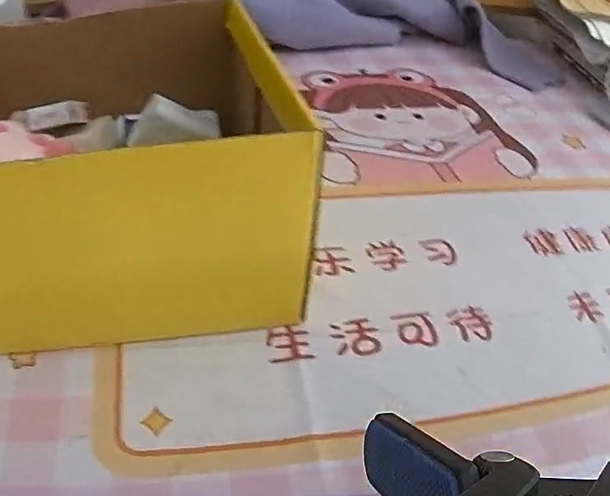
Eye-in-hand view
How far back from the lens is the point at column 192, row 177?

10.1 inches

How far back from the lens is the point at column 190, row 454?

10.5 inches

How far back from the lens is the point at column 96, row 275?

10.8 inches

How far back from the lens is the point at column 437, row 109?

22.2 inches

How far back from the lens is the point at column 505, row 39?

27.2 inches

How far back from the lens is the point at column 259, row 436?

10.9 inches

